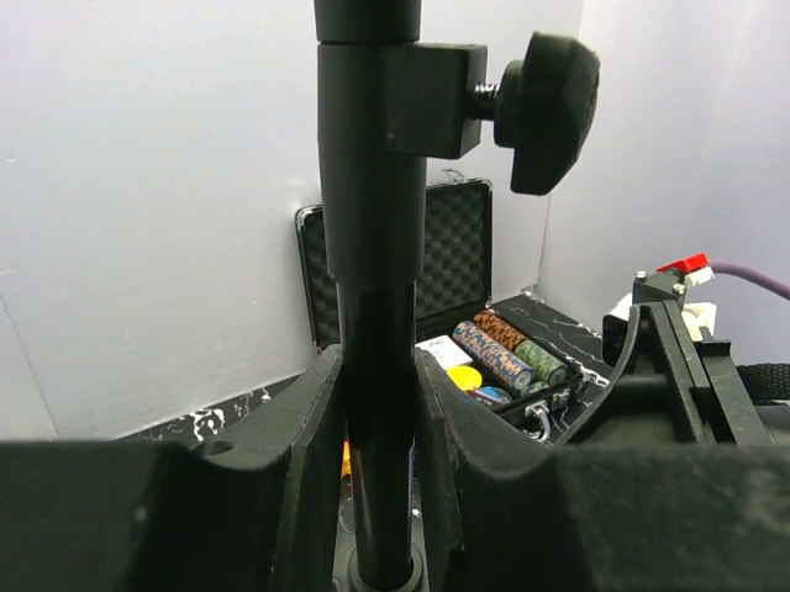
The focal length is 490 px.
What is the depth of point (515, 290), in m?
0.90
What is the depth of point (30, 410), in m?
0.53
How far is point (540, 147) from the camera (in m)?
0.08
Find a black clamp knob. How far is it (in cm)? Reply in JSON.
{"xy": [541, 107], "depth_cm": 7.8}
